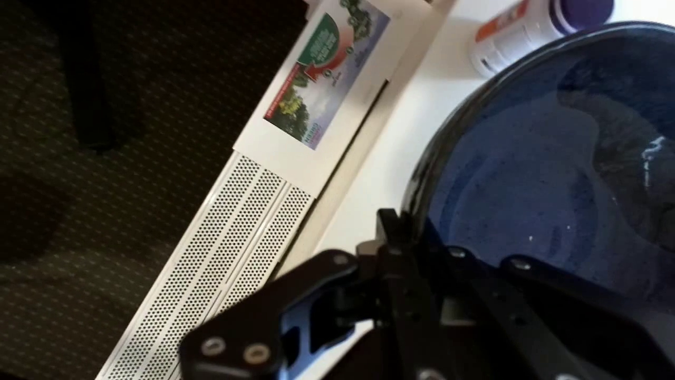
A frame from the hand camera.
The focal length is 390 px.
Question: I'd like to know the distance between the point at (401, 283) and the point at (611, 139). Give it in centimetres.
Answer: 15.7 centimetres

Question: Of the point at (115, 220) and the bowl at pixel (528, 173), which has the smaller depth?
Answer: The bowl at pixel (528, 173)

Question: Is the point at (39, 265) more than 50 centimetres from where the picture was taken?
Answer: Yes

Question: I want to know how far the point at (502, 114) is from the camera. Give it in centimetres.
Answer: 17.7 centimetres

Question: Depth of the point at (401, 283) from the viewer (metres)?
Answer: 0.101 metres

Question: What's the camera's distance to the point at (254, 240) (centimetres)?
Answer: 46.9 centimetres

